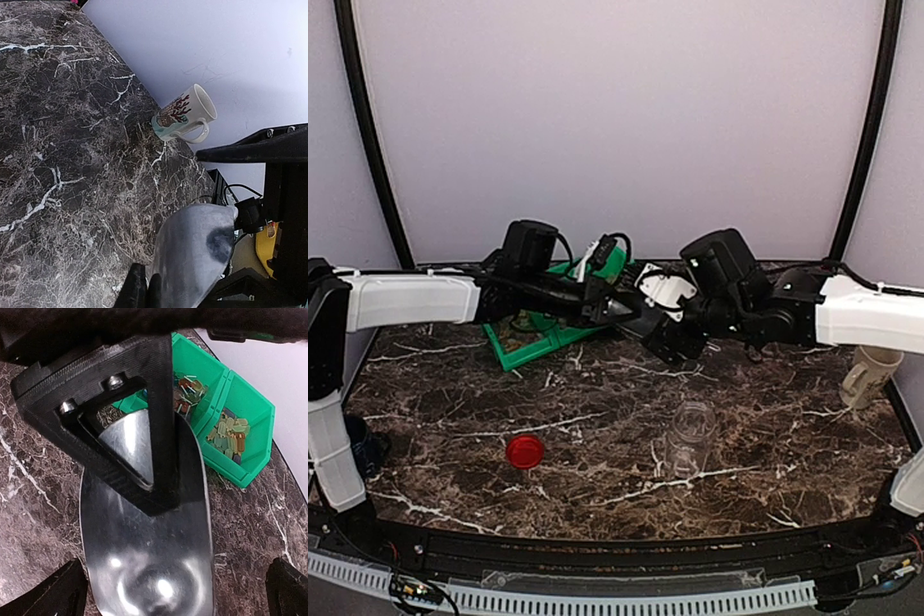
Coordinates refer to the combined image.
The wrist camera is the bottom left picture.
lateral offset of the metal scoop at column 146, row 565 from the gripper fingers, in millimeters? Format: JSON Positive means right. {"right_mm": -16}
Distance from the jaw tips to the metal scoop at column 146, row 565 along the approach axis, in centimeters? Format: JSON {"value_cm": 1.1}
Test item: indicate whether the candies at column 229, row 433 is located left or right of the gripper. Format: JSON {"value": "right"}
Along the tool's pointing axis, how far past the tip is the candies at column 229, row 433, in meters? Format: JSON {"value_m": 0.335}
